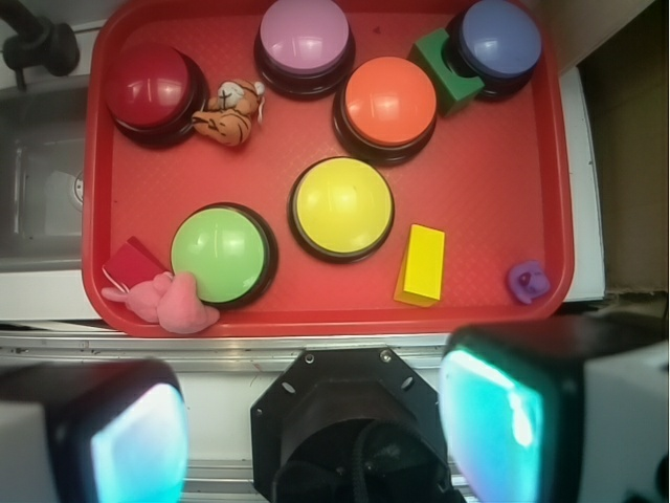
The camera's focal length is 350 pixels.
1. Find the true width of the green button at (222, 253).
Around 7 centimetres, I'd say.
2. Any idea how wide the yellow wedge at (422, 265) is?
Something like 3 centimetres.
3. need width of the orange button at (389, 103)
About 7 centimetres, judging by the image.
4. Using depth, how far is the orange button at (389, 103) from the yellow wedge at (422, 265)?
Approximately 13 centimetres.
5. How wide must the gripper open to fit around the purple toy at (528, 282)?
Looks like 3 centimetres.
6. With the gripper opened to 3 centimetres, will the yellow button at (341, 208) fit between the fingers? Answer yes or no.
No.
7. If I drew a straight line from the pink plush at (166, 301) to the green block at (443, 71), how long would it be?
28 centimetres
